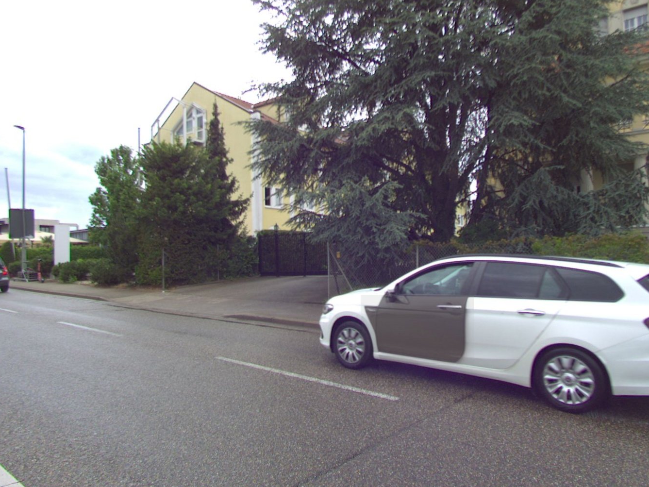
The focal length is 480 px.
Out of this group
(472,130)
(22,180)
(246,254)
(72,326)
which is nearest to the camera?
(72,326)

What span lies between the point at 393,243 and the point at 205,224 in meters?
11.0

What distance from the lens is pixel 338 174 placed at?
42.8 ft

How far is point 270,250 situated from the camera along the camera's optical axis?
2297 centimetres

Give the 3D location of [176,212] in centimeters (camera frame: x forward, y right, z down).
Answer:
(1896, -577, -118)

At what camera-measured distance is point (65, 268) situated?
24391mm

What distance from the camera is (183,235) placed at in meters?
19.1

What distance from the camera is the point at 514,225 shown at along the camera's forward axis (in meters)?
13.5

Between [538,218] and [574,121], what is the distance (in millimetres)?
4124

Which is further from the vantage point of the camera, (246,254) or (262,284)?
(246,254)

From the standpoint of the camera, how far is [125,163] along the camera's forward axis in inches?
1809

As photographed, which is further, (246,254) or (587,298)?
(246,254)

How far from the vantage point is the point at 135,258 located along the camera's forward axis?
1980cm

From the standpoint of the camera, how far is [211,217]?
20.3 metres

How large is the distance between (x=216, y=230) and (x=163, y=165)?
13.2 feet

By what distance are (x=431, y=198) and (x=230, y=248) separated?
9197mm

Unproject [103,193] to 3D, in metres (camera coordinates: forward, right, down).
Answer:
(46.75, -21.28, -4.72)

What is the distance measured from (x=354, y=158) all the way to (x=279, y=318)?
14.4 ft

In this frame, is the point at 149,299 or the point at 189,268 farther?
the point at 189,268

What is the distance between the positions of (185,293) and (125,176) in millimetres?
32112

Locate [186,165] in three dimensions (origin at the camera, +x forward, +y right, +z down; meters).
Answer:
(19.40, -5.52, -3.05)

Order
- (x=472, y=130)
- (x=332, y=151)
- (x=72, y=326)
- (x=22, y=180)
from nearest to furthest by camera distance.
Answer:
(x=72, y=326) < (x=472, y=130) < (x=332, y=151) < (x=22, y=180)

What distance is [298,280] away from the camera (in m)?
20.0
